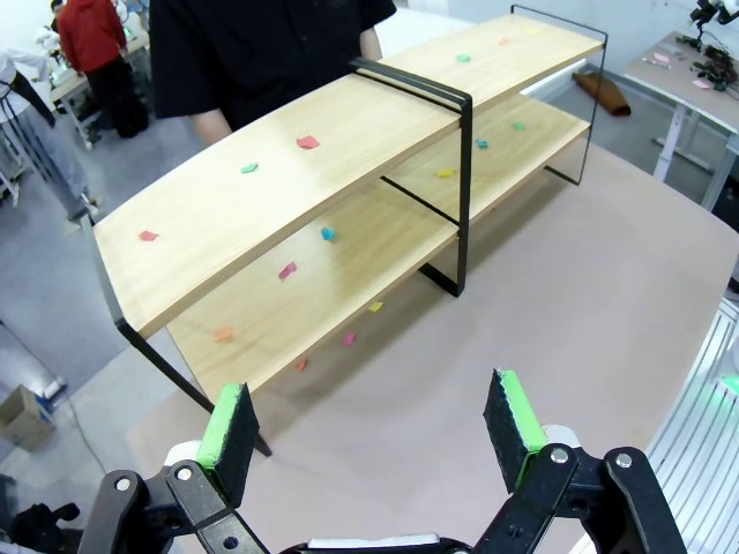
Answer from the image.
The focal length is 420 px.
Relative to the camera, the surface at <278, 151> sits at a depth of 43cm.
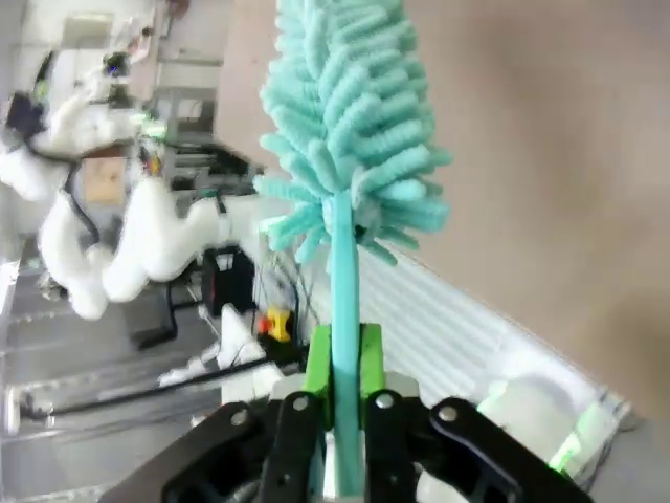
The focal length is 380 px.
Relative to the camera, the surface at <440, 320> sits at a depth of 64cm.
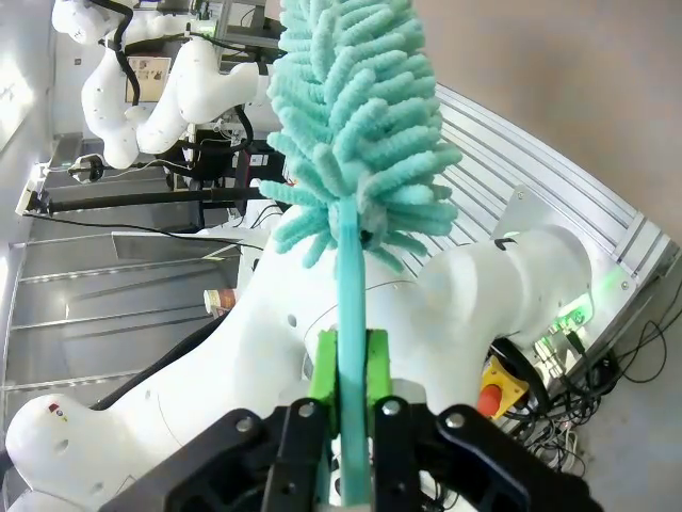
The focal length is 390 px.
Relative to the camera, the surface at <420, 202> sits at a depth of 16cm.
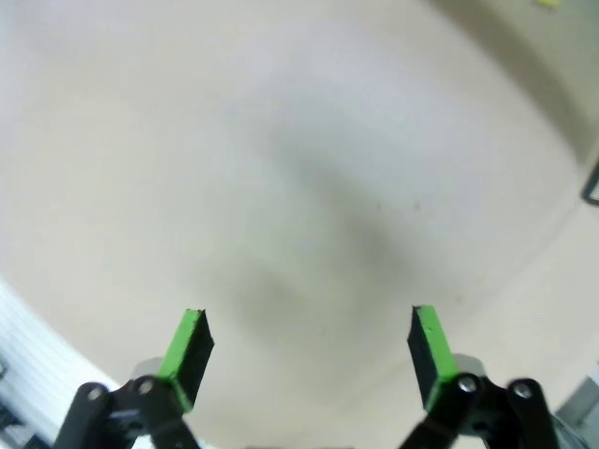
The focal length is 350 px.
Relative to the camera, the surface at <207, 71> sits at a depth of 21cm.
